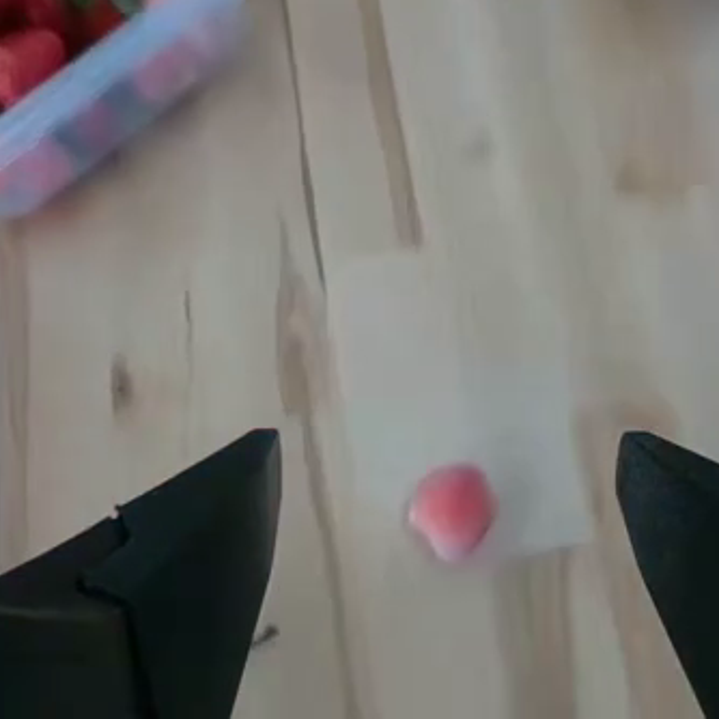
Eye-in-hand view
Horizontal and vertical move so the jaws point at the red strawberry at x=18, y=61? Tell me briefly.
Approximately 15.8cm left and 6.5cm up.
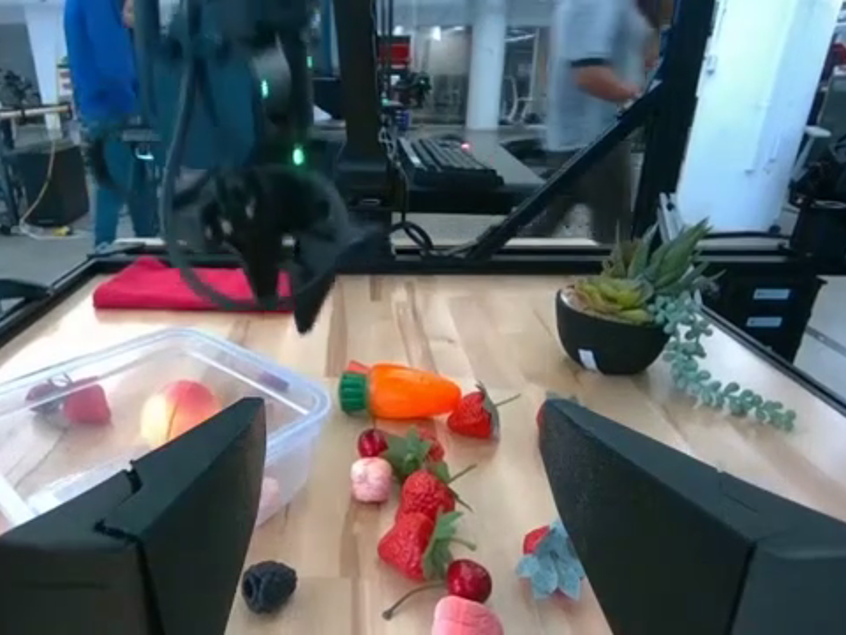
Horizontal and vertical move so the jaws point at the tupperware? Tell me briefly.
Approximately 21.9cm left and 15.5cm down.
